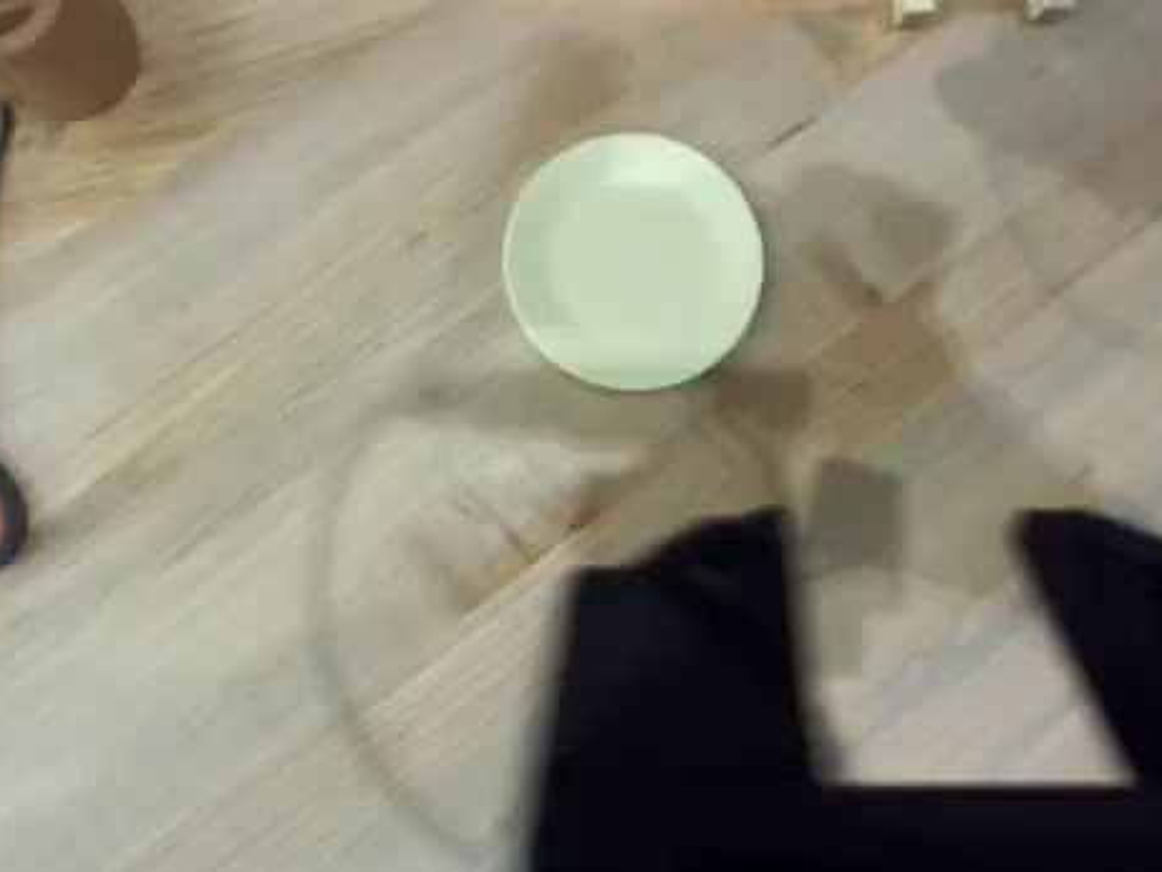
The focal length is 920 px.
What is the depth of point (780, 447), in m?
0.420
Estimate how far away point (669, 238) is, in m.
0.413
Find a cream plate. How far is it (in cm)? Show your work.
Pixel: (631, 230)
Endpoints: (505, 262), (762, 262)
Size in pixels = 762 − 505 = 257 px
Real size ≈ 11.4 cm
Distance = focal length × real size / size in pixels = 920 × 11.4 / 257 = 40.8 cm
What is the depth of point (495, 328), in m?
0.408
